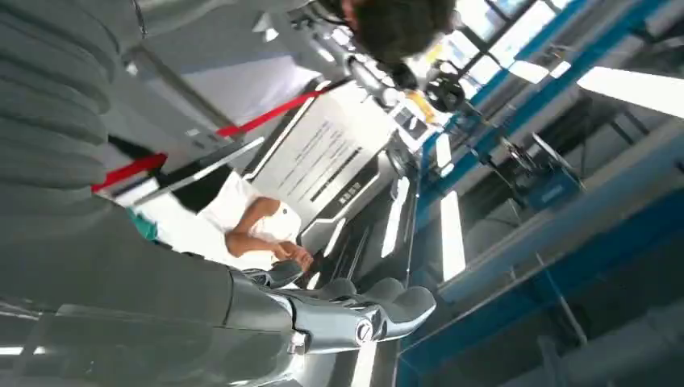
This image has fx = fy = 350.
> Depth reading at the spot at pixel (385,116)? Tell me briefly.
Estimated at 7.24 meters.
> Say which is more distant from the camera: the spot at pixel (266,249) or the spot at pixel (389,102). Tell me briefly.
Probably the spot at pixel (266,249).
> What's the 3D distance the spot at pixel (389,102) to the spot at pixel (385,116)? Tell me briefly.
Straight line: 5.54 meters.
> Estimate depth: the spot at pixel (398,81). Answer in a sentence.
Its depth is about 1.87 meters.
> Which is the more faraway one, the spot at pixel (252,217) or the spot at pixel (114,178)? Answer in a sentence.
The spot at pixel (252,217) is further.
> What's the depth of the spot at pixel (364,80) in this frame? Tell me briefly.
Maybe 1.80 meters.
> What is the direct line distance between the spot at pixel (364,80) and the spot at pixel (252,217)? Tell me briefly.
~1.09 meters
